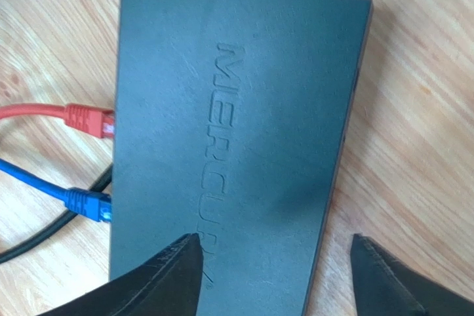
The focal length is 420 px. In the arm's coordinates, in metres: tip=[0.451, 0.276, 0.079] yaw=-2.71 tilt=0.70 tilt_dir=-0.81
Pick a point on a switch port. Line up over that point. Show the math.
Switch port: at (115, 162)
Where the gripper would land: (293, 222)
Gap right in the picture ≈ -0.083 m
Gap up in the picture ≈ 0.022 m
Picture right, in the arm's axes = (cos(yaw), sin(yaw)) = (cos(-2.71), sin(-2.71)) = (-0.908, -0.418)
Picture up, in the arm's axes = (-sin(yaw), cos(yaw)) = (0.418, -0.908)
Move = gap right · picture right + gap up · picture up = -0.083 · (-0.908, -0.418) + 0.022 · (0.418, -0.908) = (0.085, 0.015) m
Goal = tip + move = (0.451, 0.276) + (0.085, 0.015) = (0.536, 0.291) m
Distance to move = √(0.085² + 0.015²) = 0.086 m
Lined up already (within 0.02 m)? 0.086 ≥ 0.02, so no
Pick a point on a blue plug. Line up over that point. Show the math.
Blue plug: at (90, 204)
Where the gripper would land: (293, 222)
Gap right in the picture ≈ -0.107 m
Gap up in the picture ≈ -0.001 m
Picture right, in the arm's axes = (cos(yaw), sin(yaw)) = (cos(-2.71), sin(-2.71)) = (-0.908, -0.418)
Picture up, in the arm's axes = (-sin(yaw), cos(yaw)) = (0.418, -0.908)
Move = gap right · picture right + gap up · picture up = -0.107 · (-0.908, -0.418) + (-0.001) · (0.418, -0.908) = (0.097, 0.046) m
Goal = tip + move = (0.451, 0.276) + (0.097, 0.046) = (0.548, 0.322) m
Distance to move = √(0.097² + 0.046²) = 0.107 m
Lined up already (within 0.02 m)? 0.107 ≥ 0.02, so no
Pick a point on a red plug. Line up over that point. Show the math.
Red plug: at (90, 118)
Where the gripper would land: (293, 222)
Gap right in the picture ≈ -0.100 m
Gap up in the picture ≈ 0.042 m
Picture right, in the arm's axes = (cos(yaw), sin(yaw)) = (cos(-2.71), sin(-2.71)) = (-0.908, -0.418)
Picture up, in the arm's axes = (-sin(yaw), cos(yaw)) = (0.418, -0.908)
Move = gap right · picture right + gap up · picture up = -0.100 · (-0.908, -0.418) + 0.042 · (0.418, -0.908) = (0.108, 0.004) m
Goal = tip + move = (0.451, 0.276) + (0.108, 0.004) = (0.559, 0.280) m
Distance to move = √(0.108² + 0.004²) = 0.108 m
Lined up already (within 0.02 m)? 0.108 ≥ 0.02, so no
